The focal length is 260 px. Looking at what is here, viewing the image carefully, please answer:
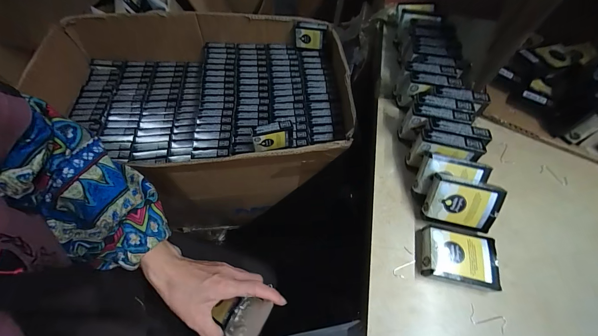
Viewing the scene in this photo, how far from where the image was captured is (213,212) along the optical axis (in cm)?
68.3

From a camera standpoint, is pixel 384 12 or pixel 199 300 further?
pixel 384 12

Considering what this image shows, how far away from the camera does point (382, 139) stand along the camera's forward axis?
37.9 centimetres

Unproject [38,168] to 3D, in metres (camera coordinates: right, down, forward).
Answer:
(-0.246, 0.001, 0.249)

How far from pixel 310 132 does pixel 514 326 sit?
391 mm

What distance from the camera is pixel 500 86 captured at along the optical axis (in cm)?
42.0

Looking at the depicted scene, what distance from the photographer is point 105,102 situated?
58.7 centimetres

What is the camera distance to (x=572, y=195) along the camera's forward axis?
350 mm

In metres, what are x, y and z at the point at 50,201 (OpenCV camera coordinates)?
(-0.292, 0.039, 0.309)

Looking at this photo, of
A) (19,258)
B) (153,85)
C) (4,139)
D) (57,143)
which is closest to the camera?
(19,258)

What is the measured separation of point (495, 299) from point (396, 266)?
10.6 centimetres

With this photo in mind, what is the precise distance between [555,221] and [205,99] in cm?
59.8

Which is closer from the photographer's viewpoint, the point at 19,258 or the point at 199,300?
the point at 19,258

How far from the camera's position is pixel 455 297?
282 millimetres

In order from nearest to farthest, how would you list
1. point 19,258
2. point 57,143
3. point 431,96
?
point 19,258 < point 57,143 < point 431,96

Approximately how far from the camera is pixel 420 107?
0.339 metres

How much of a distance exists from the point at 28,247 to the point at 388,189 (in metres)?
0.352

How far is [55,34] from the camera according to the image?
553 mm

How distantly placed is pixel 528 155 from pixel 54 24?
0.895 metres

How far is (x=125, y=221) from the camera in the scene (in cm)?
30.4

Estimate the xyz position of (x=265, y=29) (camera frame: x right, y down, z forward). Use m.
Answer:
(-0.076, -0.317, 0.604)

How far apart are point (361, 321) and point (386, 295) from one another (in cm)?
3.8

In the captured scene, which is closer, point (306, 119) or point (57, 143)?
point (57, 143)
